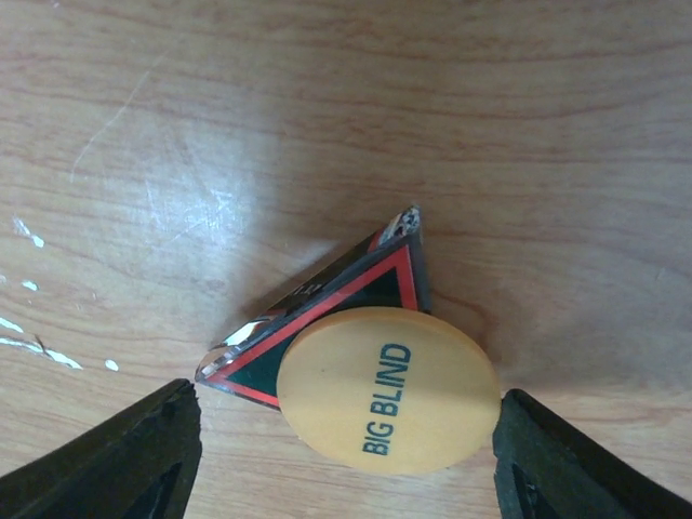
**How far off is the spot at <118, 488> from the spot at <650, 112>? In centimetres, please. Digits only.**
10.2

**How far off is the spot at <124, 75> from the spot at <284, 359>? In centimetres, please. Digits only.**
6.3

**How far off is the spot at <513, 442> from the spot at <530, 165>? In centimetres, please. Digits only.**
5.4

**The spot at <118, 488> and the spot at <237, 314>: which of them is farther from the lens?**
spot at <237, 314>

